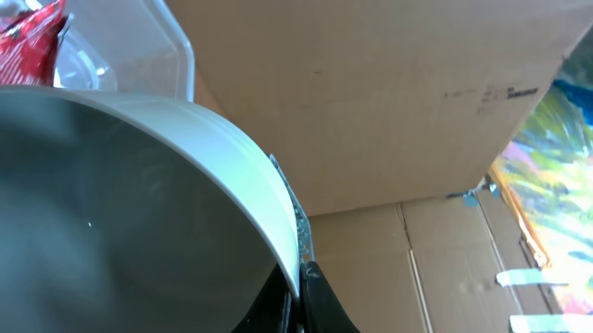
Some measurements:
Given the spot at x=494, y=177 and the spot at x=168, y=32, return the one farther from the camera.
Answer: The spot at x=494, y=177.
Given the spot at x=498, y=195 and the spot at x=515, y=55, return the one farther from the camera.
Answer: The spot at x=498, y=195.
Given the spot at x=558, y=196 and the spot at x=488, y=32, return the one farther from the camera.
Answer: The spot at x=558, y=196.
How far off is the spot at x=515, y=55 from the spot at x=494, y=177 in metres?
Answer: 0.701m.
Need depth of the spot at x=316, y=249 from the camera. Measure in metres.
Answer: 1.158m.
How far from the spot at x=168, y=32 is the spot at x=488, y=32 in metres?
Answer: 0.587m.
